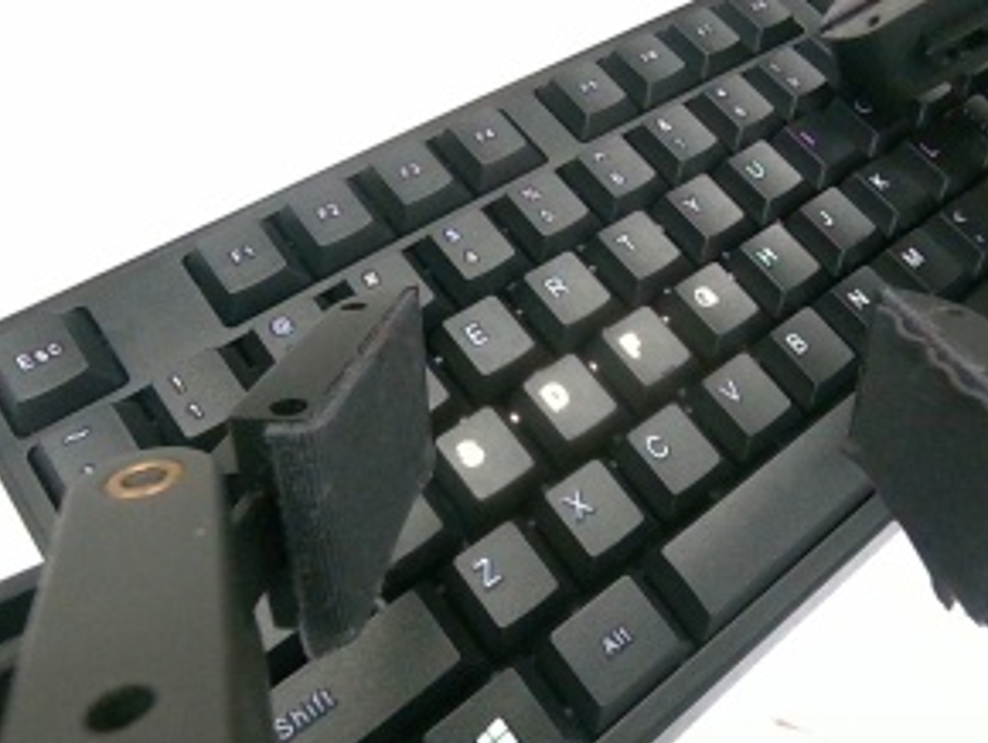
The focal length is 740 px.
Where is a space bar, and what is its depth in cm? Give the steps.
Position in the image: (775, 516)
Edge pixels: (744, 485), (800, 554)
Apparent size = √((800 − 744)² + (554 − 485)²) = 89 px
Real size ≈ 1.6 cm
Distance from the camera = focal length × real size / apparent size = 740 × 1.6 / 89 = 13.3 cm
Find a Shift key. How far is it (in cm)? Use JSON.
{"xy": [349, 700], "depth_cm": 11.1}
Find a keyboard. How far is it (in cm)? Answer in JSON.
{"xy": [649, 219], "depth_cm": 16.1}
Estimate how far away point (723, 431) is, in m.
0.140
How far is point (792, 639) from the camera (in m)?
0.142
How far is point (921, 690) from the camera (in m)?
0.140
